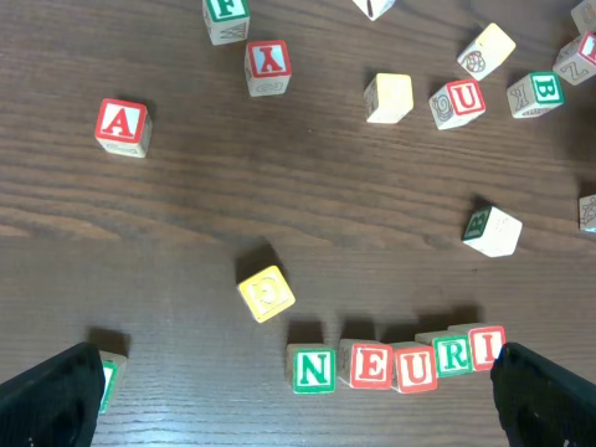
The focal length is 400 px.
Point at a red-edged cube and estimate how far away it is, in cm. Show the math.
Position in the image: (268, 63)
Opposite edges: (265, 42), (270, 95)
Span in the image = sqrt((270 - 265)^2 + (95 - 42)^2) = 53 px
Actual span ≈ 4.0 cm
Depth = focal length * actual span / span in the image = 400 * 4.0 / 53 = 30.2 cm
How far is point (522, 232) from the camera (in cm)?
36.0
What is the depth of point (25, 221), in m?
0.284
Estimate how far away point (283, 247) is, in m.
0.317
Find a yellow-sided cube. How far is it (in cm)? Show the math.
Position in the image: (265, 291)
Opposite edges: (247, 305), (286, 283)
Span in the image = sqrt((286 - 247)^2 + (305 - 283)^2) = 45 px
Actual span ≈ 3.1 cm
Depth = focal length * actual span / span in the image = 400 * 3.1 / 45 = 27.6 cm
